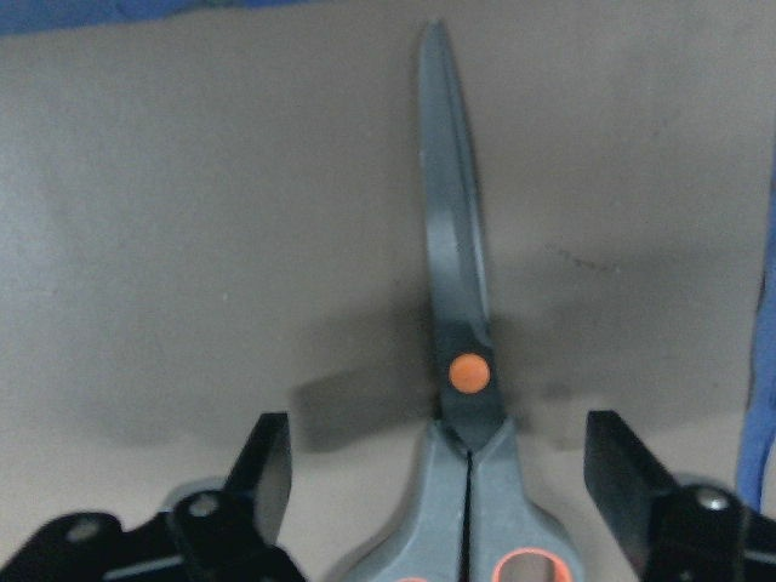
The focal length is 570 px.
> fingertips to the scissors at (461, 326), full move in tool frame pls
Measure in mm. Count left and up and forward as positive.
-5, +32, -9
